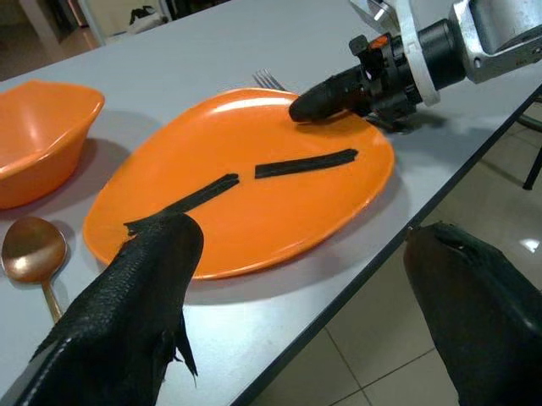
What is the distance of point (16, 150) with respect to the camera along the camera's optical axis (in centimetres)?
36.0

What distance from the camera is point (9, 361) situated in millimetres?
201

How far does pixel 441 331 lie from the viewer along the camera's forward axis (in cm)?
8.1

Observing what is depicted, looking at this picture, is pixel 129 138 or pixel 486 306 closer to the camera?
pixel 486 306

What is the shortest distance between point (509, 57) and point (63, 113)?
1.325 feet

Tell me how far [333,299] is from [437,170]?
142 millimetres

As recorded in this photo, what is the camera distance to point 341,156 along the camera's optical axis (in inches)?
10.79

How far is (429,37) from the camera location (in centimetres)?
23.8

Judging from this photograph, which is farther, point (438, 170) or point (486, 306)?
point (438, 170)

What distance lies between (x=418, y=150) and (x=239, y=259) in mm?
179

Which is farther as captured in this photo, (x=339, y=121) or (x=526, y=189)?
(x=526, y=189)

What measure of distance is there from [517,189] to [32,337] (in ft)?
4.278

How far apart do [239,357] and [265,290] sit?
1.64 inches

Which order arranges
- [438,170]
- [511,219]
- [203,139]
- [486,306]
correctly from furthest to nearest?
[511,219]
[203,139]
[438,170]
[486,306]

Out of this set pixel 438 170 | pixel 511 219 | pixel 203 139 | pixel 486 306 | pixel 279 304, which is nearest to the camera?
pixel 486 306

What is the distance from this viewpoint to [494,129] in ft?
0.962

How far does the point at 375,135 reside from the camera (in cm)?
26.6

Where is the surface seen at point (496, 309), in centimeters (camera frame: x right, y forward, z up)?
(4.2, 6.3, -2.0)

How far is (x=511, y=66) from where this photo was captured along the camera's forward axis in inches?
8.63

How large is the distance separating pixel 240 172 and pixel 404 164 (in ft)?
0.444

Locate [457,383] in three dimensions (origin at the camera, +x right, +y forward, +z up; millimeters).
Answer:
(41, 75, -40)

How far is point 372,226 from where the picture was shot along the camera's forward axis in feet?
0.774

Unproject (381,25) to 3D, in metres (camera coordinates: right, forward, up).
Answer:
(0.086, 0.272, 0.143)
